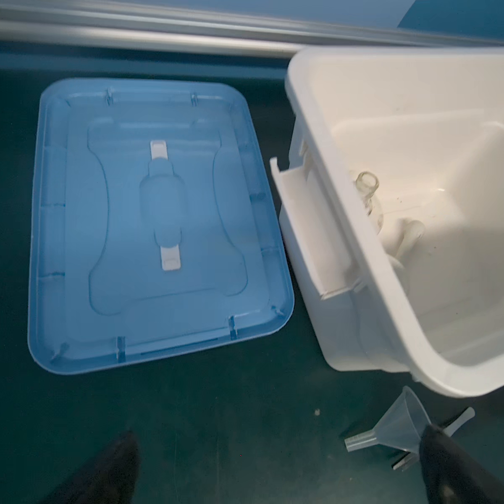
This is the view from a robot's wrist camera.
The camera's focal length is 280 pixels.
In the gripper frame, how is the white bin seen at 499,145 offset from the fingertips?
Right 277 mm / up 57 mm / forward 307 mm

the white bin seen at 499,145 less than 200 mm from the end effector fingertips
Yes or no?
No

